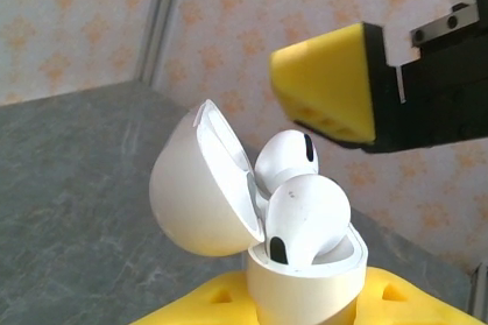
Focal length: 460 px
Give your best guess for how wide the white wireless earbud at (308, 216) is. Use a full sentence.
Width-wise, the white wireless earbud at (308, 216) comes in at 0.6 inches.
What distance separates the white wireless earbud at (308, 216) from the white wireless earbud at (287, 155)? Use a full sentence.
distance from the white wireless earbud at (308, 216) to the white wireless earbud at (287, 155) is roughly 0.9 inches
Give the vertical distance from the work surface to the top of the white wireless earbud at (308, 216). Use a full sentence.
Measured up from the work surface, the highest point of the white wireless earbud at (308, 216) is at 13.5 inches.
